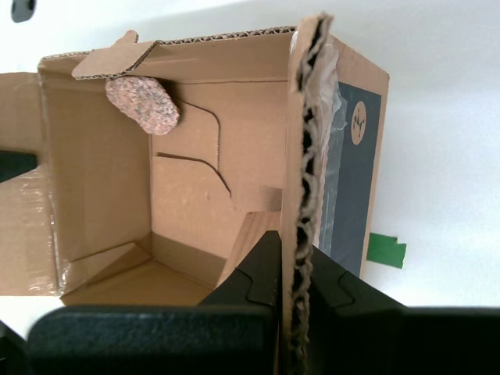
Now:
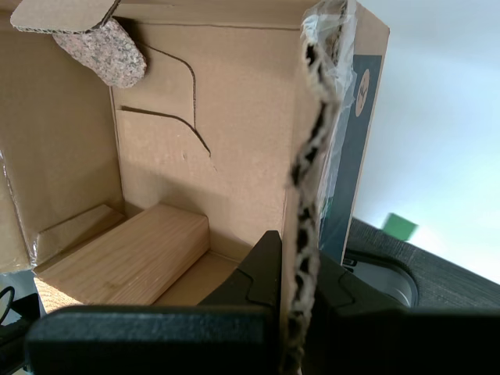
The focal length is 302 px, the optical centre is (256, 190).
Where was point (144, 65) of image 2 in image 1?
[177, 115]
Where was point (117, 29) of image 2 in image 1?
[156, 87]
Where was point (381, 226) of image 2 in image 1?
moved
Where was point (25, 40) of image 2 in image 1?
[86, 96]
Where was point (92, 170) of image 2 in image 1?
[125, 209]
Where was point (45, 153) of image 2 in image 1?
[87, 189]
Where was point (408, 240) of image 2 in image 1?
moved
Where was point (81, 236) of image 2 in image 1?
[108, 270]
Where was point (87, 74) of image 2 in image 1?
[131, 125]
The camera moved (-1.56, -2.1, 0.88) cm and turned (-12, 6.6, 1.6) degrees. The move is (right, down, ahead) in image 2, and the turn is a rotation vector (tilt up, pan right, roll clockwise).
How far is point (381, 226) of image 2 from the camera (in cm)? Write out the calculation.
Same point in image 1: it moved, so can't triangulate
Depth: about 21.6 cm
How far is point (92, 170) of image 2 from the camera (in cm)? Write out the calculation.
Same point in image 1: (125, 209)
Lens distortion: small
Corrected for the turn = (125, 209) rotated by (12, -6.6, -1.6) degrees = (80, 149)
Shift in y = 149 - 170 = -21 px
Pixels from centre = 149 - 190 = -41 px
Depth = (focal length * move down - pixels from centre * move ahead) / shift = (302 * (-2.1) - (-41) * 0.88) / (-21) = (-634.2 - (-36.08)) / (-21) = -598.12 / (-21) = 28.5 cm
